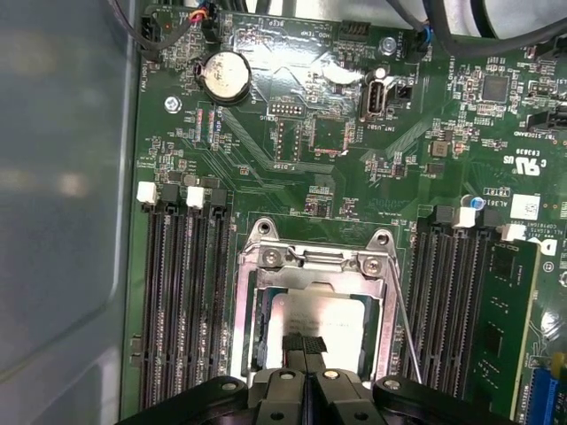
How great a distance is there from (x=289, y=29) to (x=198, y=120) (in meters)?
0.06

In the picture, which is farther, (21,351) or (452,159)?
(452,159)

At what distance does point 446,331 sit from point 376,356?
0.04m

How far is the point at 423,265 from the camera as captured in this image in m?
0.17

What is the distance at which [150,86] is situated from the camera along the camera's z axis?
0.525 feet

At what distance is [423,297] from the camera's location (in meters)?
0.17

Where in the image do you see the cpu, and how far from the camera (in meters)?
(331, 321), 0.162 meters

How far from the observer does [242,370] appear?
0.17 meters

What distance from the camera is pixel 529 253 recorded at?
138 millimetres

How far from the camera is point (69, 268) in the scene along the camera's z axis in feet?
0.41

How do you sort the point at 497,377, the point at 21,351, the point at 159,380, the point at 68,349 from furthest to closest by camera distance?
the point at 159,380 → the point at 497,377 → the point at 68,349 → the point at 21,351

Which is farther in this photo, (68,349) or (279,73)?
(279,73)

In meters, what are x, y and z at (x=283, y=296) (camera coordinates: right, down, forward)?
(0.000, 0.037, 0.161)

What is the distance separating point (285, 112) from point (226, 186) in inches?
1.73

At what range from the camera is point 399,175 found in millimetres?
165

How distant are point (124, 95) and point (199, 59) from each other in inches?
1.47

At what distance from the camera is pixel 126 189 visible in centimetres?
16.0

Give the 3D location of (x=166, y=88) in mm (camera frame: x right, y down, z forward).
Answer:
(-54, -59, 160)
